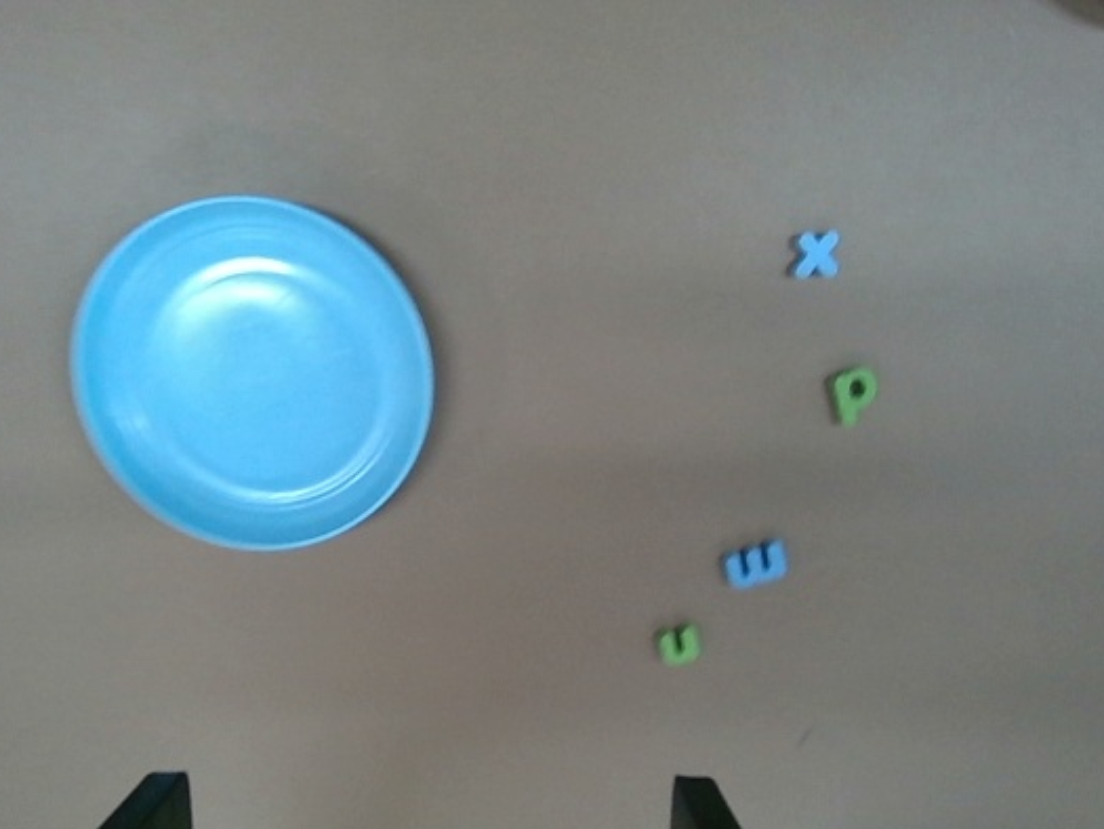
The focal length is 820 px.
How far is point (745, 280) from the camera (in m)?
0.47
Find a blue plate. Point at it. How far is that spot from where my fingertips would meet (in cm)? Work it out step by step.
Where the fingertips would meet: at (430, 822), depth: about 16.4 cm
Blue plate: at (253, 362), depth: about 47.4 cm
Forward = object depth - fingertip depth = 47.4 - 16.4 = 31.0 cm
Right of the fingertips: about -12.3 cm
Down from the fingertips: about -15.0 cm
Straight-line distance = sqrt(forward^2 + right^2 + down^2) = sqrt(31.0^2 + (-12.3)^2 + (-15.0)^2) = 36.6 cm
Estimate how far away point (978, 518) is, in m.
0.53
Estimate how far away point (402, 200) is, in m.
0.45
